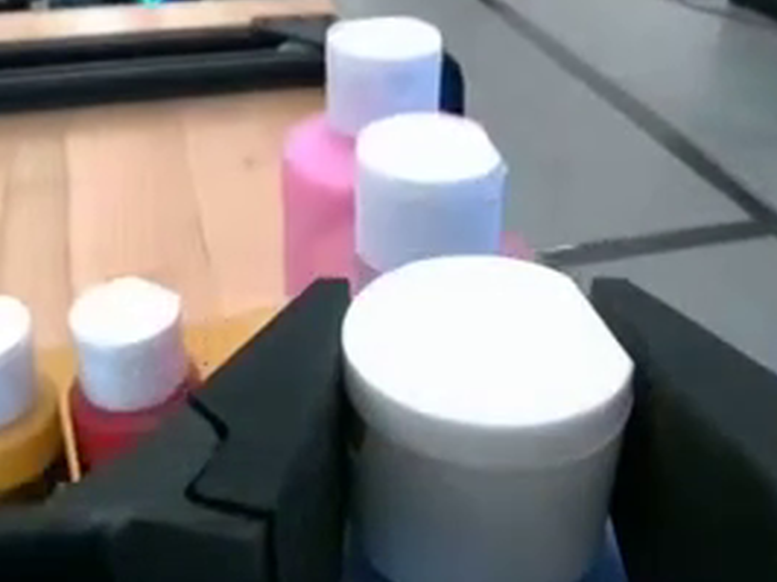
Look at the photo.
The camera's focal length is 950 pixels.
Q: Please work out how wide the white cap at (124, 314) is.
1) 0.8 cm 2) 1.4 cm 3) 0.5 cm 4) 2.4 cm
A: 4
